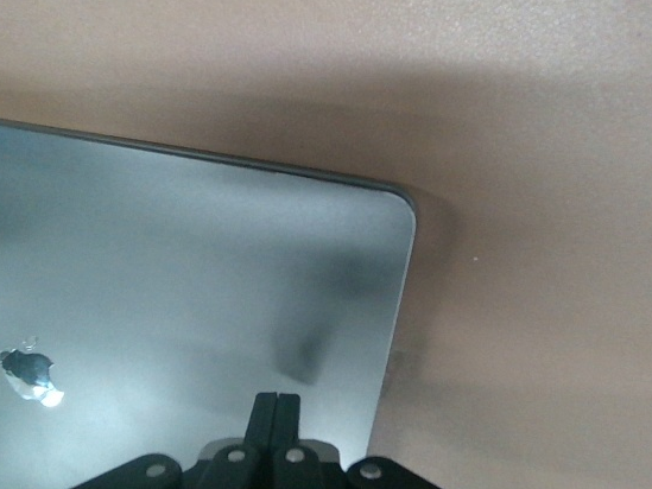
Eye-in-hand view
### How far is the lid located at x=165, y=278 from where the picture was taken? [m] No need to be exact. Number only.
0.16

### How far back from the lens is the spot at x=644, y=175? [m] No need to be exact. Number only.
0.13

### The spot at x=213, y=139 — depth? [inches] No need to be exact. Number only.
6

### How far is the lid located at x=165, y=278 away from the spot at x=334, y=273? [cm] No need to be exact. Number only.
6

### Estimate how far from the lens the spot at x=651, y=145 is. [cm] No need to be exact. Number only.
13

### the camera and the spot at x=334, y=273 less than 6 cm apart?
No

